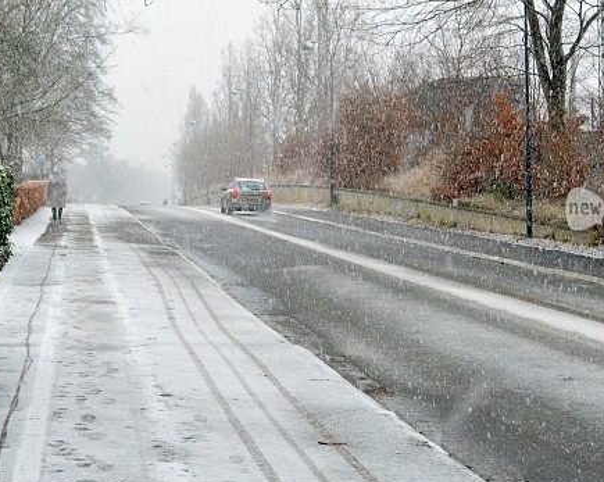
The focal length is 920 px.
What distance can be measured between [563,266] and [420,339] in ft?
26.6

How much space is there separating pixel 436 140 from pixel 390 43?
14415mm

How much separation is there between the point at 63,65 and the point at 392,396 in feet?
98.0

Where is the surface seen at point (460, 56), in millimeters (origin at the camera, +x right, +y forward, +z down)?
(5429, 31113, -6331)

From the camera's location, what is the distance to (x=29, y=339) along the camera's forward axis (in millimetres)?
8725

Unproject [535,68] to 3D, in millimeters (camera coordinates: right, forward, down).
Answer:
(7705, 29938, -5685)

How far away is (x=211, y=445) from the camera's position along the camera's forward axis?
5.45 metres

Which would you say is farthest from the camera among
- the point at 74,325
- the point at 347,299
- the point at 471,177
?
the point at 471,177

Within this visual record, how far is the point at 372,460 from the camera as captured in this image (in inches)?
210

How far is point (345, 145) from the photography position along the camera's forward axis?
43057mm

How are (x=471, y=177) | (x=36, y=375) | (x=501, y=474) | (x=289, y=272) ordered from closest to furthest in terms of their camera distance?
(x=501, y=474)
(x=36, y=375)
(x=289, y=272)
(x=471, y=177)

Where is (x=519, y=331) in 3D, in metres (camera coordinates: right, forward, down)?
(2.41, 10.12, 0.99)

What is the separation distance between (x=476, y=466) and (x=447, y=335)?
14.2ft

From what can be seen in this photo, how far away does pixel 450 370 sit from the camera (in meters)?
8.30

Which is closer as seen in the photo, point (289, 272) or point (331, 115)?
point (289, 272)

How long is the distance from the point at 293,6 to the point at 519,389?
12641 millimetres

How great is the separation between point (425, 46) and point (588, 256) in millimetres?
26618

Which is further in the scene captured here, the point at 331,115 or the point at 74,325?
the point at 331,115

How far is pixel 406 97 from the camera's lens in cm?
4066

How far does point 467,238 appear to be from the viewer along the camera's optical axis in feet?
78.7

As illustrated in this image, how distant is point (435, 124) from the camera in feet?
127

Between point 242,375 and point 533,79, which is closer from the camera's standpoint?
point 242,375

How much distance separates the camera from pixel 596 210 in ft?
67.4
